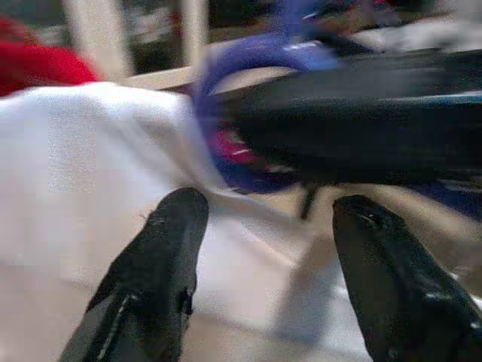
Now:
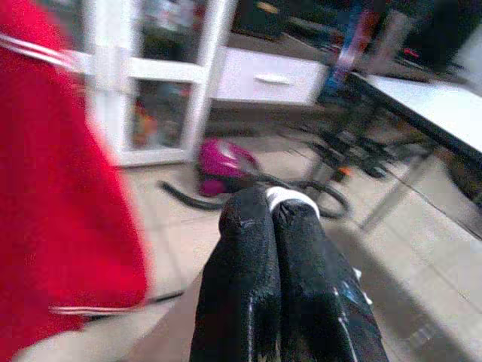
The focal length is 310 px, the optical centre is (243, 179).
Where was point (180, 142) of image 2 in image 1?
hidden
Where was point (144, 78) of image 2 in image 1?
hidden
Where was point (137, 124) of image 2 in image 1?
hidden
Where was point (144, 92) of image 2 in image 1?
hidden
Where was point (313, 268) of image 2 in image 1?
on the gripper
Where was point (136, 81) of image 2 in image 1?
hidden
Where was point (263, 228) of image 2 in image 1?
on the gripper
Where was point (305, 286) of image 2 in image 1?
on the gripper
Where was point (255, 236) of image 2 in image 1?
on the gripper
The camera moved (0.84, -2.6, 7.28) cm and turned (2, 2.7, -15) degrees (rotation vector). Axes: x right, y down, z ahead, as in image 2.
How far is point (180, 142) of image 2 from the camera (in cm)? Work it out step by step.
In image 1: hidden, so can't triangulate
Depth by eye ≈ 124.9 cm
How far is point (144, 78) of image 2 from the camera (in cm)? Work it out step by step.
In image 1: hidden, so can't triangulate
Depth by eye ≈ 98.3 cm
